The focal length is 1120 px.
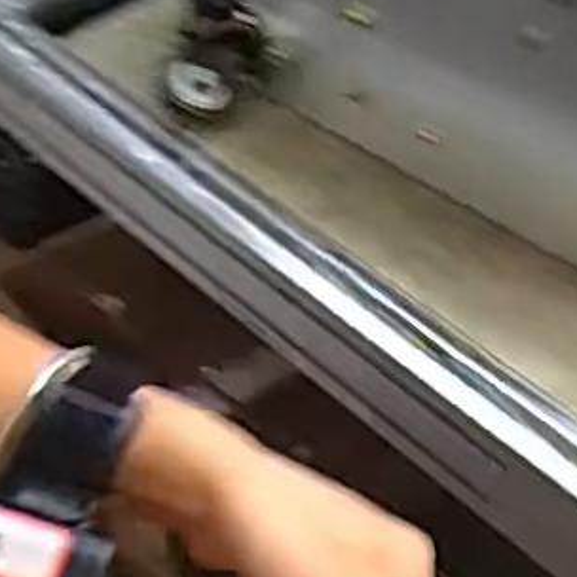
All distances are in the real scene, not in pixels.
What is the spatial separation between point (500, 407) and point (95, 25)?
47.9cm

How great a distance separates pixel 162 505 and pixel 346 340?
245 mm

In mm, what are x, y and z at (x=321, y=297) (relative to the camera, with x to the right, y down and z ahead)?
(19, 6, 646)

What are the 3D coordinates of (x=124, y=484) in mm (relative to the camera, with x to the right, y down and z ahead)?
(-59, 71, 405)

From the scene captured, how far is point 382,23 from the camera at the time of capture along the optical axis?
0.673 metres

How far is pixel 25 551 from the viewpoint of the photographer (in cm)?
39.3

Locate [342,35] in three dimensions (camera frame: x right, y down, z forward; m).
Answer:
(0.034, -0.152, 0.697)

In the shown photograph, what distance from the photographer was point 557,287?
632mm

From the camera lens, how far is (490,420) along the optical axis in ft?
1.875

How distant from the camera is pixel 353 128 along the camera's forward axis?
2.393 ft

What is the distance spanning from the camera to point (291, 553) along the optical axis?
388 millimetres

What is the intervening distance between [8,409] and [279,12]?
39.5 cm

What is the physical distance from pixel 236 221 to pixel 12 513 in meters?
0.326

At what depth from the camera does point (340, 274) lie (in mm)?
658

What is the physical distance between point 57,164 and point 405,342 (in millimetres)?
353

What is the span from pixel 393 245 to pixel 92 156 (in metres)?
0.240

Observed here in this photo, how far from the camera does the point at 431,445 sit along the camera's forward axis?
62.8 cm

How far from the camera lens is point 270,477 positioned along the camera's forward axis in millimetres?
399
